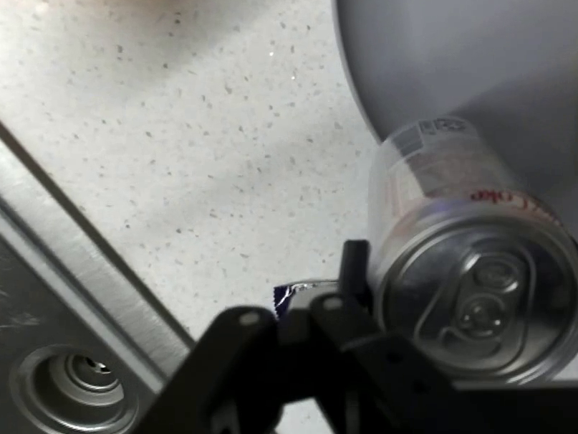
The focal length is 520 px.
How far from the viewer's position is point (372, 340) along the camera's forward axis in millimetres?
98

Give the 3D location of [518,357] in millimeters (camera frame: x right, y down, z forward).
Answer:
(62, 39, 136)

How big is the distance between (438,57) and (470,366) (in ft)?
0.506

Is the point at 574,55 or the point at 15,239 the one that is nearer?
the point at 574,55

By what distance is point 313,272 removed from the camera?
296 mm

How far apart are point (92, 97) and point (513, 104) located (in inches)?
8.10

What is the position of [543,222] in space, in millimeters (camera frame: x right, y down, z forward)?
(64, 1, 125)

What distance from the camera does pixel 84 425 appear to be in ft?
1.821

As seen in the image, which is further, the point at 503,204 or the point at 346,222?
the point at 346,222

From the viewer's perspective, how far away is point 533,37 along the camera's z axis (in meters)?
0.229

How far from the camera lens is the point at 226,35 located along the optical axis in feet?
0.824

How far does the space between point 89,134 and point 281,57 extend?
0.106 metres

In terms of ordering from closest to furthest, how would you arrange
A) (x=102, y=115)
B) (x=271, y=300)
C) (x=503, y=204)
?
(x=503, y=204) → (x=102, y=115) → (x=271, y=300)

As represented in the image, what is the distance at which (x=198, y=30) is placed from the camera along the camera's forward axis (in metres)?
0.252

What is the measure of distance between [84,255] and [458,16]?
0.762ft

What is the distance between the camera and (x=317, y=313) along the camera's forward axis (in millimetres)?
117

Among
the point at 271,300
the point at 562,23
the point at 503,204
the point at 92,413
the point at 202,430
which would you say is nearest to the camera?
the point at 202,430

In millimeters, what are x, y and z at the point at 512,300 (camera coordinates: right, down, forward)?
(59, 22, 131)

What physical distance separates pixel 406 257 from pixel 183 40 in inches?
6.80

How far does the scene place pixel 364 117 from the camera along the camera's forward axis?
240 mm

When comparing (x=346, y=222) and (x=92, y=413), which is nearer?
(x=346, y=222)

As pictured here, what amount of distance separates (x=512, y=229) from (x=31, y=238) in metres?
0.267

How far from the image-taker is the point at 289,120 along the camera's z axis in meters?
0.263
